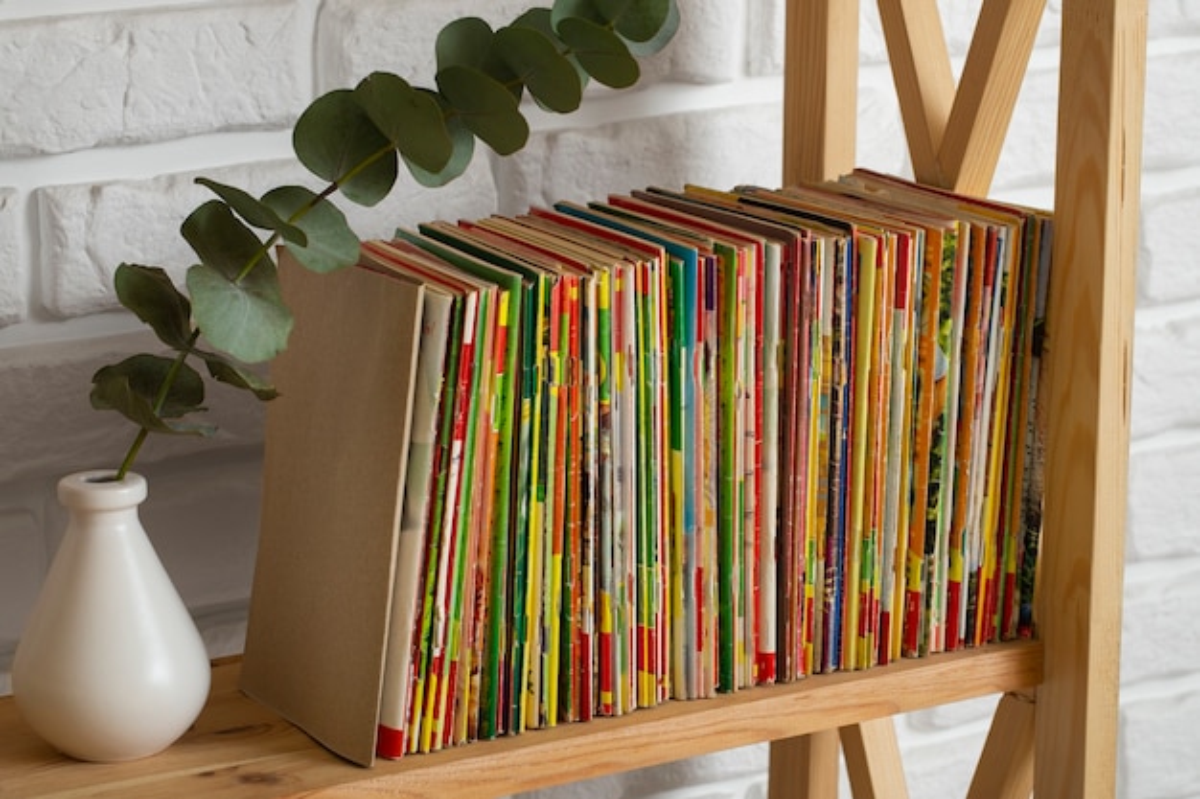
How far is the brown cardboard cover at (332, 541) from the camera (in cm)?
173.6
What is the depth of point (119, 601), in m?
1.696
